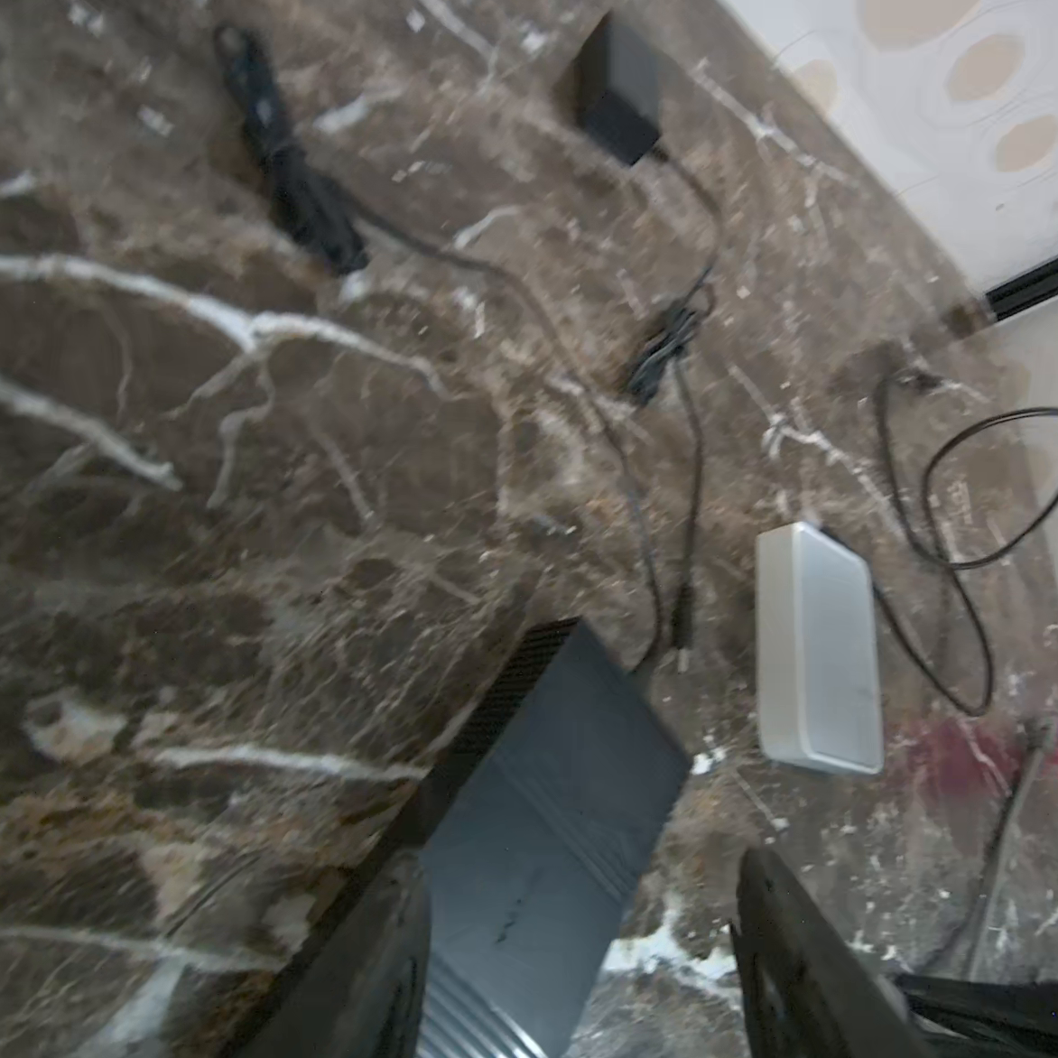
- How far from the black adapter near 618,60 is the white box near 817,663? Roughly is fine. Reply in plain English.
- approx 275 millimetres
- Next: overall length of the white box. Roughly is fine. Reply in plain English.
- Somewhere around 106 millimetres.
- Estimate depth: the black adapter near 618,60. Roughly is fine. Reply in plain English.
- Maybe 280 millimetres.
